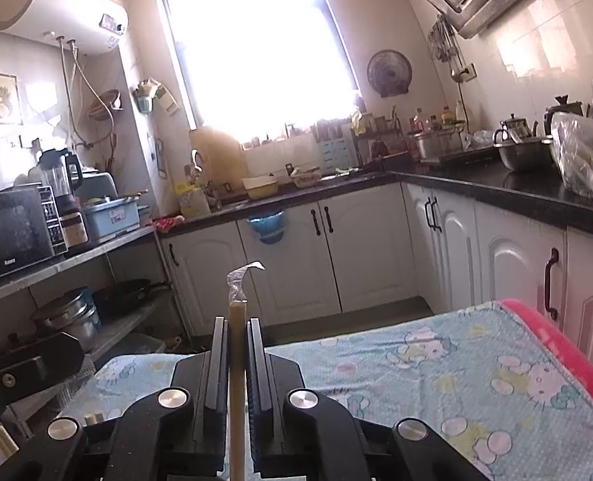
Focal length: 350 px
Measured from the camera, the microwave at pixel (4, 233) is 0.80 metres away.
Measured from the camera, the surface at (412, 77) is 1.98 metres away.
Measured from the camera, the surface at (421, 307) is 1.68 metres away.
